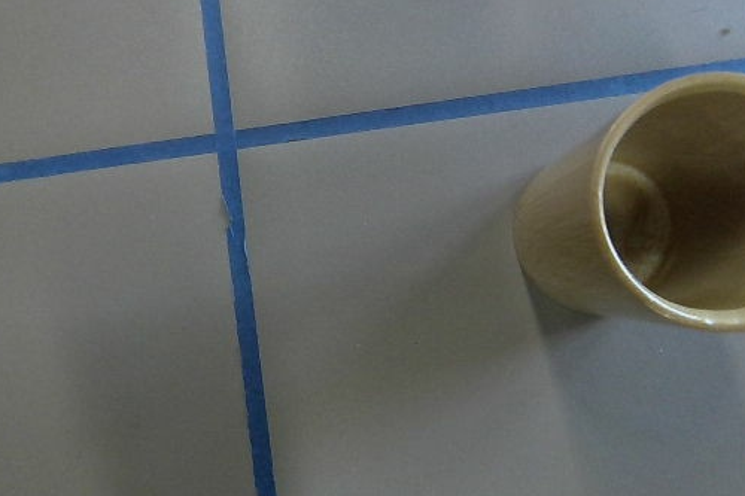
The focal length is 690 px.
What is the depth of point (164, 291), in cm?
35.4
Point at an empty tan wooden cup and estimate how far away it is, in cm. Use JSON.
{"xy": [663, 203], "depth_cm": 33.5}
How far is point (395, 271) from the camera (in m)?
0.349
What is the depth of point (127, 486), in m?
0.348
